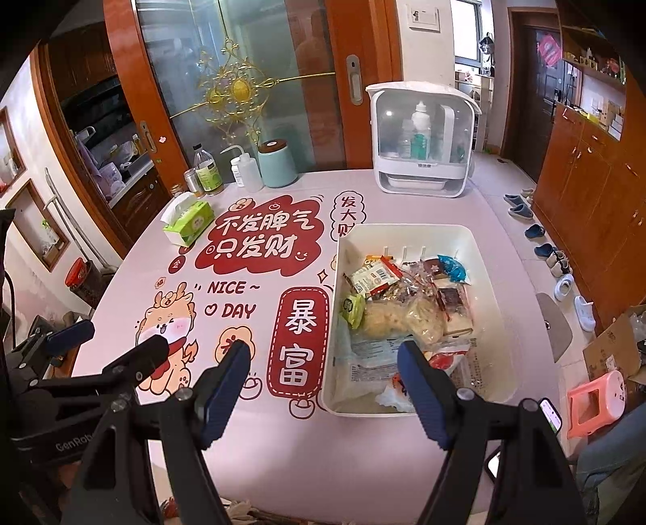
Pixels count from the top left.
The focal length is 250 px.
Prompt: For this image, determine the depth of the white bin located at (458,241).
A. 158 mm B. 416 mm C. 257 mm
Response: B

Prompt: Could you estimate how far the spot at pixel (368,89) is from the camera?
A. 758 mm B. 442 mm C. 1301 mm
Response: B

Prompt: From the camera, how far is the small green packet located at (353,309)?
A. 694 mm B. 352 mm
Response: B

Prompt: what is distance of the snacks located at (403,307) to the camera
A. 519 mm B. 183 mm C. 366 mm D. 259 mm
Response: C

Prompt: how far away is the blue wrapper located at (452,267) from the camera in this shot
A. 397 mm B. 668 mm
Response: A

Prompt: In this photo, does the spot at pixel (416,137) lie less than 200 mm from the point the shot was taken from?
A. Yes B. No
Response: B

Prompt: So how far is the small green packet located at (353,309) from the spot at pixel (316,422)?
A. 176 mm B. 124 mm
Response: A

